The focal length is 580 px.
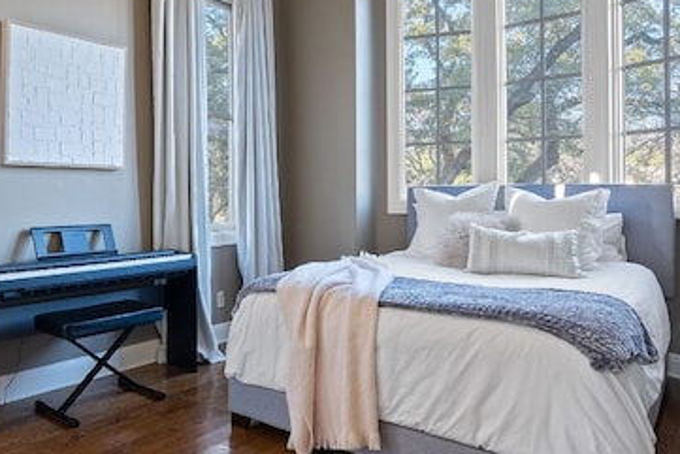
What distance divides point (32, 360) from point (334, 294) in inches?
68.9

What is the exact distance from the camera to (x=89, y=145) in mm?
3101

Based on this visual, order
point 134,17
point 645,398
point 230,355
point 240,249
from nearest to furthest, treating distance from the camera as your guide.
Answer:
point 645,398 < point 230,355 < point 134,17 < point 240,249

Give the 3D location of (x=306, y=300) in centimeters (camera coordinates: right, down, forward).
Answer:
(-15, 29, 238)

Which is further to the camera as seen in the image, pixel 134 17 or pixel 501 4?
pixel 501 4

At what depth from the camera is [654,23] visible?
3766mm

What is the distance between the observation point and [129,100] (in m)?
3.36

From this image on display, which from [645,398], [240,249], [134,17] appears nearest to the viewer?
[645,398]

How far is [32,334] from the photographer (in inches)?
114

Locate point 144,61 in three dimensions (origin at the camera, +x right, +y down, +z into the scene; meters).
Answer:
(-1.22, -1.03, 3.46)

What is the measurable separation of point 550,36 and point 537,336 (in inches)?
112

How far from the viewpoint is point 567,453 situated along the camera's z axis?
1.85 m

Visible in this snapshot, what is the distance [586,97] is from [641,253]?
104 centimetres

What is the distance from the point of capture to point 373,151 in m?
4.53

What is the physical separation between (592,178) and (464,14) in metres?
1.48

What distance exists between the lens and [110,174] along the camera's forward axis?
328cm

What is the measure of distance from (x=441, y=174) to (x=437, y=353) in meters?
2.56

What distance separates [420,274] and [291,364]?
3.30 feet

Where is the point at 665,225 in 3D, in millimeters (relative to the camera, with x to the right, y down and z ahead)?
(1768, -18, 3585)

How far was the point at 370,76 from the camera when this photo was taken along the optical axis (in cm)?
448

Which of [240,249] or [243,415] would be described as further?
[240,249]

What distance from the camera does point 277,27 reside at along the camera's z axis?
4.62 metres
